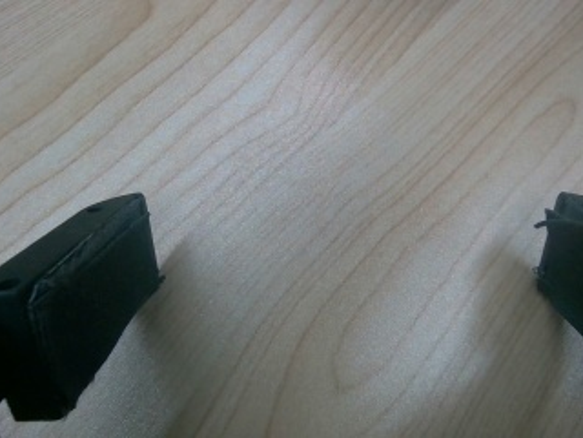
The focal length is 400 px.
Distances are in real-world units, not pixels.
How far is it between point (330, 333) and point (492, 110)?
77 millimetres

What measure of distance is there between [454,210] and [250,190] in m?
0.052

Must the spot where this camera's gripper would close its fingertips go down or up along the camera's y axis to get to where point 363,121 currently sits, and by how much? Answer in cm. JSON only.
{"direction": "up", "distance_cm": 2.9}

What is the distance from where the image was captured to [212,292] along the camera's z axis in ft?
0.310

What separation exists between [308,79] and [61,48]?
75 millimetres

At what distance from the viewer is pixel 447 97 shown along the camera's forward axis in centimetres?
11.0

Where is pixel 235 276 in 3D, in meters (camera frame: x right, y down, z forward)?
(-0.013, 0.014, 0.095)

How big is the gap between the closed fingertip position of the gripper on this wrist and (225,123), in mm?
46

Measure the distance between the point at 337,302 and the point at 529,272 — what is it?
47 mm

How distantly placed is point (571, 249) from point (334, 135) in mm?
62

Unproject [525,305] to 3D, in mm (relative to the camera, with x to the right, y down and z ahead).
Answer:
(55, 20, 89)

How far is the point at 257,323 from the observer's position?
0.299 ft

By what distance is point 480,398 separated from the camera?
0.271 feet

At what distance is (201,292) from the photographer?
94 mm

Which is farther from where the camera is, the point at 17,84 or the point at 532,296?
the point at 17,84

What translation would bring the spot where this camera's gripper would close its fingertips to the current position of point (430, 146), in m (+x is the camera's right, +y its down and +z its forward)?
(0.020, -0.022, -0.006)

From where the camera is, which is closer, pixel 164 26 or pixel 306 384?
pixel 306 384

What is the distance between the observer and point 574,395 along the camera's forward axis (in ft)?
0.268

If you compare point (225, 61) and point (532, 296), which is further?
point (225, 61)

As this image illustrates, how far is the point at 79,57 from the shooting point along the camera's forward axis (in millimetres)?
122

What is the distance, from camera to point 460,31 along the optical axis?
11.9cm

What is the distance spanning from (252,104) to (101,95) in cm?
4.3

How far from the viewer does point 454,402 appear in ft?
0.272

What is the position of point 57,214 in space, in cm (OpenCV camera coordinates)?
(-5.9, -0.1, 10.4)

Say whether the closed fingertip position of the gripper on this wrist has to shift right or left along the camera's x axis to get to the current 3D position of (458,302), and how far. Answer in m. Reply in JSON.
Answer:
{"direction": "right", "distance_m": 0.021}
